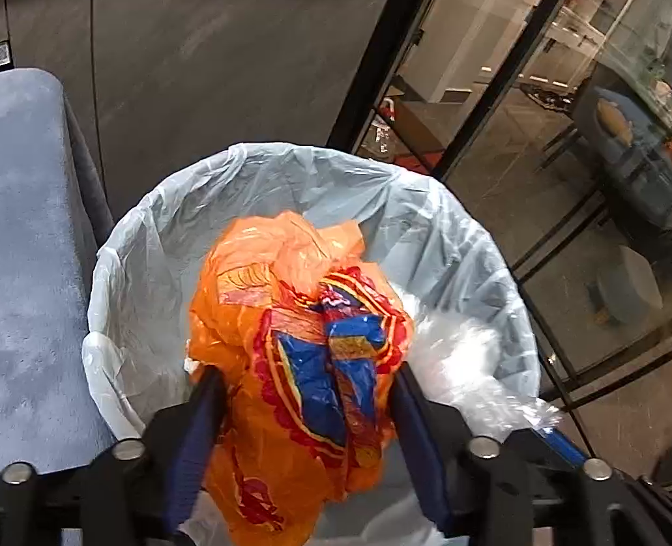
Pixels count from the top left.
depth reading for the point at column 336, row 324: 105 millimetres.
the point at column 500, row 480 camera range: 65 millimetres.
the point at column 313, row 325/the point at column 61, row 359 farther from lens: The point at column 61, row 359.
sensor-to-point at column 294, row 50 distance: 624 millimetres.
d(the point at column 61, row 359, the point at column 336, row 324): 128 millimetres.
